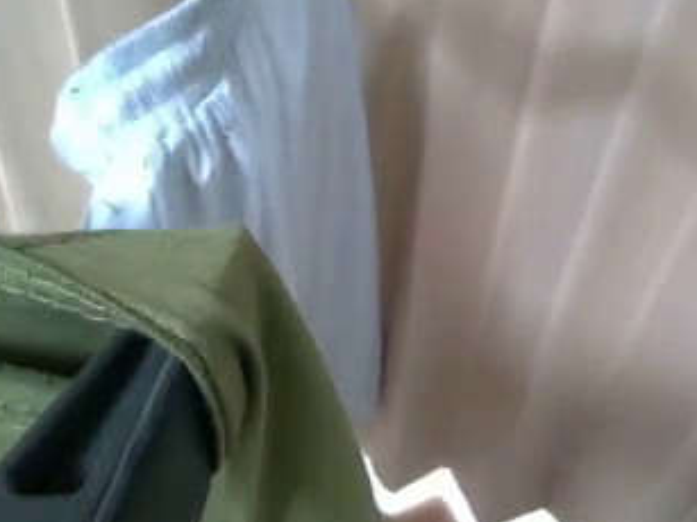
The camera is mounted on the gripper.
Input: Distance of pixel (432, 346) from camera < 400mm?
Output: no
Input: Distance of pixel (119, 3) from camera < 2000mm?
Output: yes
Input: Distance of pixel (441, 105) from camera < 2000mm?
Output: yes
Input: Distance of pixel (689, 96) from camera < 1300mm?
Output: yes
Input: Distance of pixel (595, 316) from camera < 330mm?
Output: no
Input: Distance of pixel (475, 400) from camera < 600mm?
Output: no
